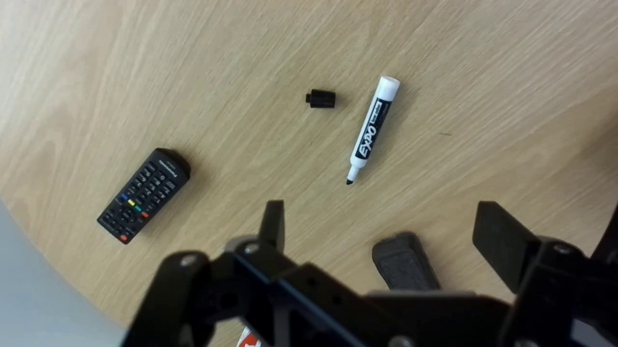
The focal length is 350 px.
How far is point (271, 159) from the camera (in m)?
0.402
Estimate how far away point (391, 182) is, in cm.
38.3
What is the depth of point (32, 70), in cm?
41.8
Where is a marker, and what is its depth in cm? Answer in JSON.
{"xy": [387, 88], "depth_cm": 32.4}
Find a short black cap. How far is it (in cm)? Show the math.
Position in the image: (320, 99)
Opposite edges: (305, 98), (335, 99)
Size in pixels = sqrt((335 - 305)**2 + (99 - 98)**2) = 30 px
Physical size ~ 2.9 cm
Depth = focal length * physical size / size in pixels = 350 * 2.9 / 30 = 33.8 cm
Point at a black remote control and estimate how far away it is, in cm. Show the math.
Position in the image: (160, 179)
Opposite edges: (128, 181), (161, 208)
Size in pixels = sqrt((161 - 128)**2 + (208 - 181)**2) = 43 px
Physical size ~ 5.0 cm
Depth = focal length * physical size / size in pixels = 350 * 5.0 / 43 = 40.7 cm
